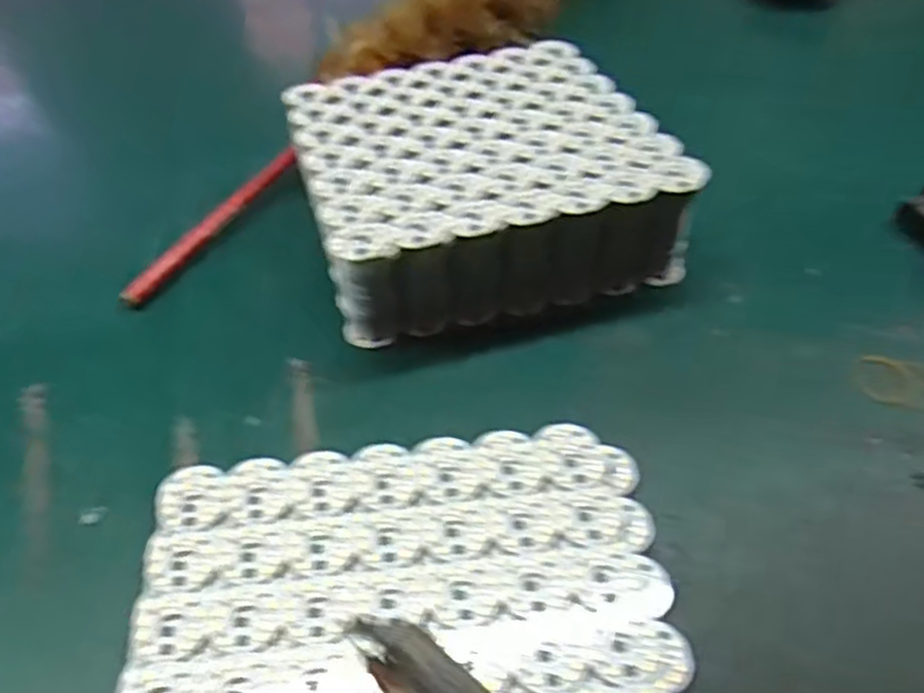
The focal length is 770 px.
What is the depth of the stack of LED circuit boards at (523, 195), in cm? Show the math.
Opposite edges: (322, 249), (708, 166)
Real size ~ 26.1 cm
Size in the image = sqrt((708 - 322)**2 + (249 - 166)**2) = 395 px
Depth = focal length * real size / size in the image = 770 * 26.1 / 395 = 50.9 cm
